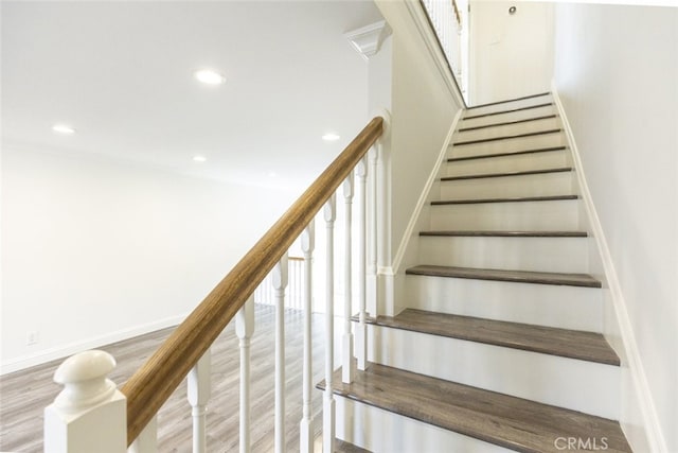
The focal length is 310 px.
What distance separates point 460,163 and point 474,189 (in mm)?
358

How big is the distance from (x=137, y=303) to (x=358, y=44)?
4.25m

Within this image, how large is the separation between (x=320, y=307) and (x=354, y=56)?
14.3 ft

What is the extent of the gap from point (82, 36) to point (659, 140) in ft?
6.62

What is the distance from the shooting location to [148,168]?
4.12 m

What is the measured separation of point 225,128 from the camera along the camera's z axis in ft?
8.45

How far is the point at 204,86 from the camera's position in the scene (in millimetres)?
1775

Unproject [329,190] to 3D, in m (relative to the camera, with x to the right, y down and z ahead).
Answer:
(-0.03, -0.12, 0.98)

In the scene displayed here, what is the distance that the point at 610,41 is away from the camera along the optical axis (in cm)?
115

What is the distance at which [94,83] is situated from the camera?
1.71m

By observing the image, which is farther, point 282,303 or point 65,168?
point 65,168

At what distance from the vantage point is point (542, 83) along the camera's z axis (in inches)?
145

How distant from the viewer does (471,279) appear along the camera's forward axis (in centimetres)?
134

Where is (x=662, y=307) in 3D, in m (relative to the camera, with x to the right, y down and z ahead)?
(0.73, 0.18, 0.69)

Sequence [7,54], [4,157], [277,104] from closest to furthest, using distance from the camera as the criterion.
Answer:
[7,54] < [277,104] < [4,157]

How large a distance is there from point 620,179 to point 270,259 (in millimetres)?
1149

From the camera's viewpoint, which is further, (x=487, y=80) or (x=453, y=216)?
(x=487, y=80)

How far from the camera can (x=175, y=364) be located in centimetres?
53

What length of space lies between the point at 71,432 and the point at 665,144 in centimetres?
120

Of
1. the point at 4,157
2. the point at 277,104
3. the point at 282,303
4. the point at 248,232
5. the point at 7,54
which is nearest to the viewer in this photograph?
the point at 282,303

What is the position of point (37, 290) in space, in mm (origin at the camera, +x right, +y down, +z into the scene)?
(-3117, 657, 3162)

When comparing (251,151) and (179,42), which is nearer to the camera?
(179,42)

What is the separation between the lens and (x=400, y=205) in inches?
58.0
